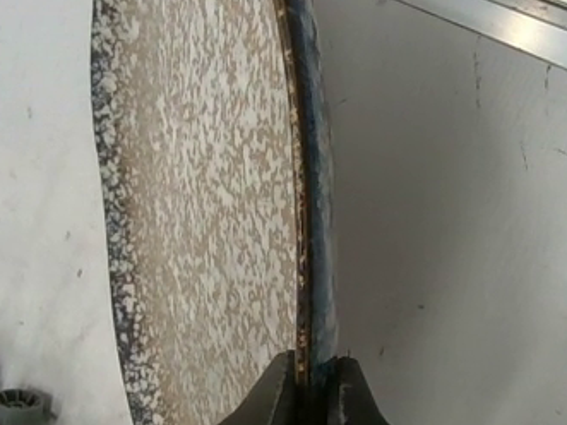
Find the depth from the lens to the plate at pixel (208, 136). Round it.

18 cm

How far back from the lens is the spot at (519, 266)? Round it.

29 cm

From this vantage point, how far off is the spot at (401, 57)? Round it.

31 cm

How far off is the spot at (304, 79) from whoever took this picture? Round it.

12 cm

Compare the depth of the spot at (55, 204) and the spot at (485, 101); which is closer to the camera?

The spot at (485, 101)

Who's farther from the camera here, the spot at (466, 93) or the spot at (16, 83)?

The spot at (16, 83)

